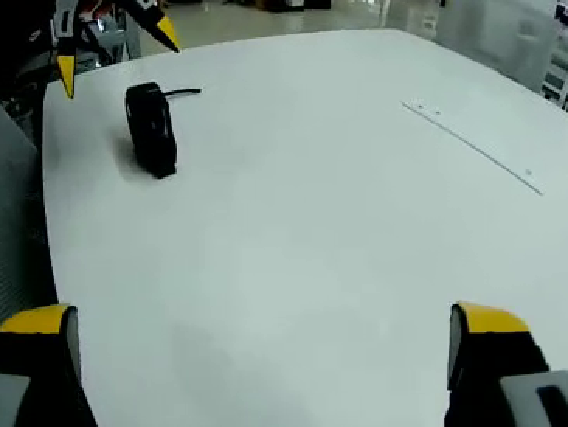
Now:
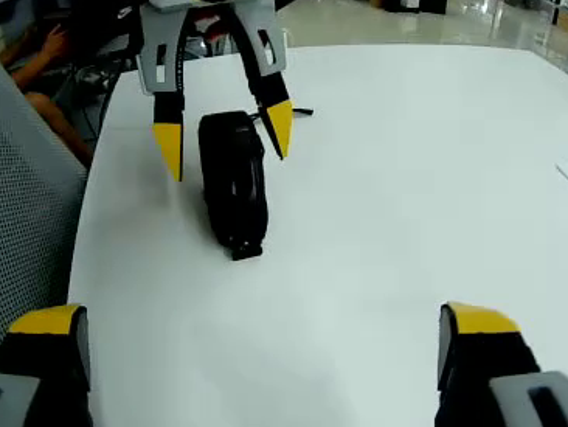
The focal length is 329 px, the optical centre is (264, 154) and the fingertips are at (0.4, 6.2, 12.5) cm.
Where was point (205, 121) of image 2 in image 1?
[129, 91]
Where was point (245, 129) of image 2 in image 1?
[156, 90]
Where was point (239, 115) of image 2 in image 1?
[152, 84]
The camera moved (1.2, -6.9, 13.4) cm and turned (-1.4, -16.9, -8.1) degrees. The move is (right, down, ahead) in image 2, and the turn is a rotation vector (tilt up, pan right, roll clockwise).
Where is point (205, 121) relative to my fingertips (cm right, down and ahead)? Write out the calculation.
In image 1: (129, 91)
Lens distortion: too large to triangulate
Depth by eye: about 23.7 cm
Right of the camera = (x - centre x) * depth / focal length = (205 - 264) * 23.7 / 329 = -4.3 cm
Down from the camera = (y - centre y) * depth / focal length = (121 - 154) * 23.7 / 329 = -2.4 cm
From the fingertips = (right, down, depth) - fingertips = (-4.3, -2.4, 23.7) - (0.4, 6.2, 12.5) = (-4.7, -8.6, 11.2) cm
Between the fingers? no
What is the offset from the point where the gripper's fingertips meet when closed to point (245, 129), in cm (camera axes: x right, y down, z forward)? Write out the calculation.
In image 1: (156, 90)
Lens distortion: too large to triangulate
Depth by eye: about 22.9 cm
Right of the camera = (x - centre x) * depth / focal length = (245 - 264) * 22.9 / 329 = -1.3 cm
Down from the camera = (y - centre y) * depth / focal length = (129 - 154) * 22.9 / 329 = -1.7 cm
From the fingertips = (right, down, depth) - fingertips = (-1.3, -1.7, 22.9) - (0.4, 6.2, 12.5) = (-1.7, -7.9, 10.4) cm
Between the fingers? no
